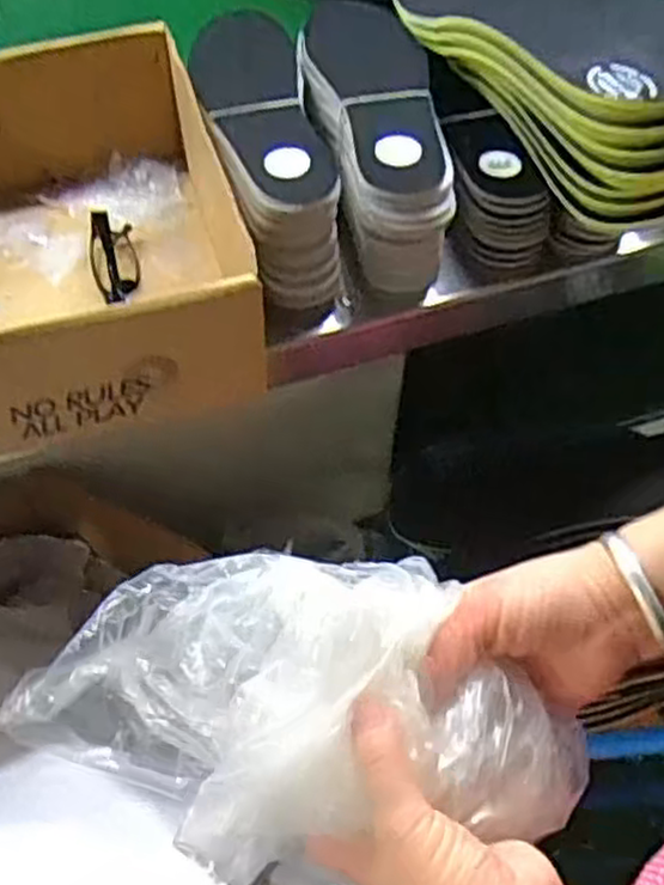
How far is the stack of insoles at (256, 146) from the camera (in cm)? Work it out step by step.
Edges: (224, 13), (327, 310)
Actual size ≈ 21.4 cm
Size in the image = sqrt((327 - 224)^2 + (310 - 13)^2) = 314 px
Focal length ≈ 860 px
Depth = focal length * actual size / size in the image = 860 * 21.4 / 314 = 58.6 cm
